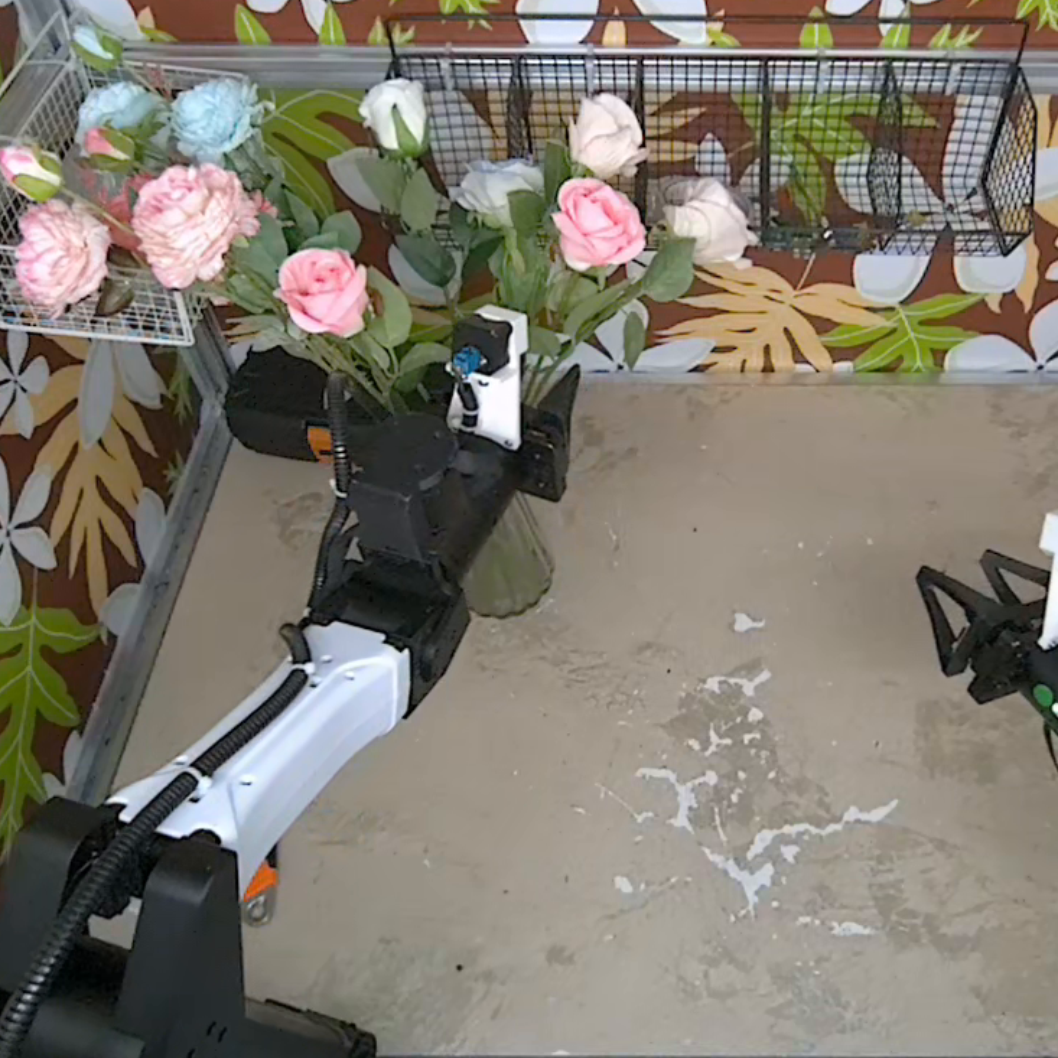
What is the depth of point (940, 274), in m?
1.159
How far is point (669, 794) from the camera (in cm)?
92.2
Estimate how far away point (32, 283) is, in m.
0.618
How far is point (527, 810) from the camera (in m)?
0.911
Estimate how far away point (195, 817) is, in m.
0.464
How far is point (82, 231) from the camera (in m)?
0.622
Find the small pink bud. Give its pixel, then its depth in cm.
(31, 171), 58.3 cm
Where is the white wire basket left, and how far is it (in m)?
(94, 199), 0.632 m
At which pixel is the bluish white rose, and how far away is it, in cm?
(485, 186), 81.4 cm
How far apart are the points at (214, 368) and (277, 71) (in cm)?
40.6
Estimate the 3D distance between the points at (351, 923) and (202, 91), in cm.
64.4
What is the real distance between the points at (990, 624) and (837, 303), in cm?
57.0
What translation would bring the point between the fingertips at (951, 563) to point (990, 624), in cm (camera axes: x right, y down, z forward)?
0.1, 3.4, -9.3
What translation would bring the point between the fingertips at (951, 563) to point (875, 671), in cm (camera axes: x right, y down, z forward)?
-2.2, 11.5, 18.8
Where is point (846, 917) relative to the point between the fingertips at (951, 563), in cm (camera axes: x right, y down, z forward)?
-7.0, 29.1, 5.7
